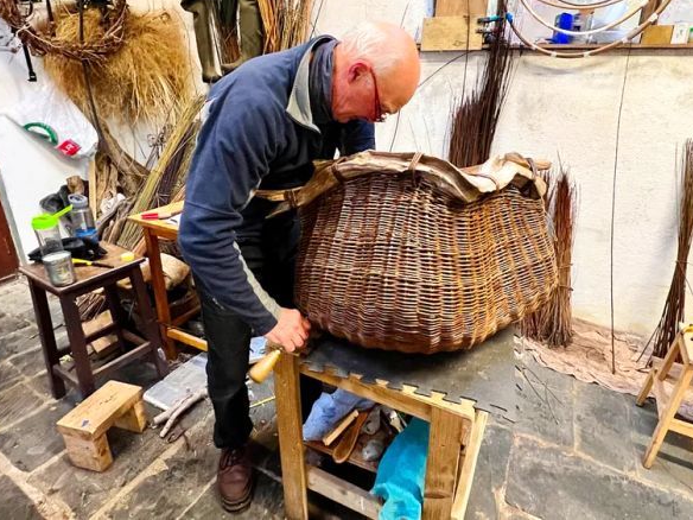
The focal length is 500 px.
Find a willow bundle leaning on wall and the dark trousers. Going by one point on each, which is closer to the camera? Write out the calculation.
Willow bundle leaning on wall: at (686, 228), depth ≈ 223.1 cm
Dark trousers: at (240, 335), depth ≈ 150.7 cm
Comparison: 150.7 < 223.1
Answer: dark trousers
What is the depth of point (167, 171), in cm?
306.1
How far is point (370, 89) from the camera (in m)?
1.163
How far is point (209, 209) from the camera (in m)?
1.128
